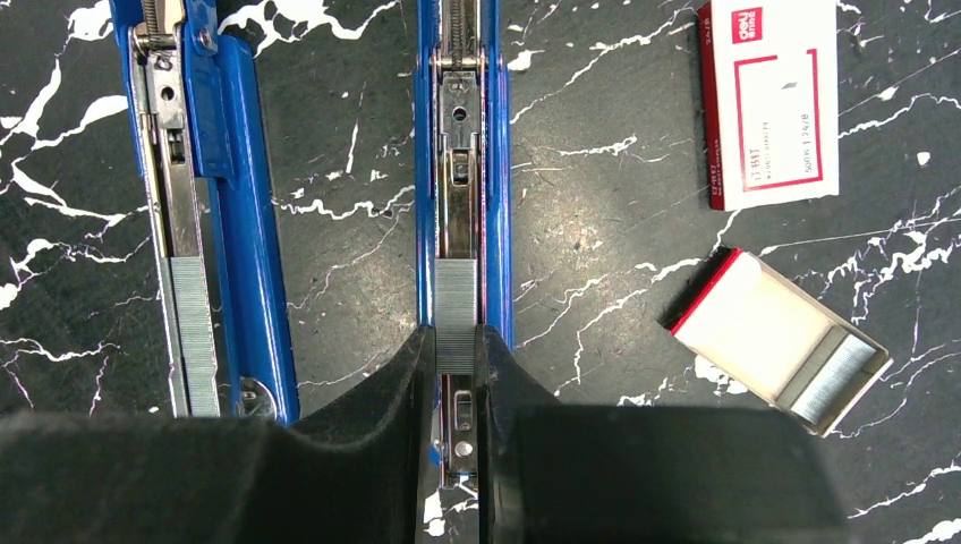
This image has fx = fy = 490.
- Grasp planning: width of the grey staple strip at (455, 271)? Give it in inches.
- Around 0.5 inches, I'd say.
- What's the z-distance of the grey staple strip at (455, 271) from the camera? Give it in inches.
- Maybe 5.8 inches.
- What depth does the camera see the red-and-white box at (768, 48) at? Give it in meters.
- Somewhere near 0.157 meters.
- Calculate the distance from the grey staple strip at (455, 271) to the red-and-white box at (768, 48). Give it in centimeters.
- Best guess: 12.4 centimeters.
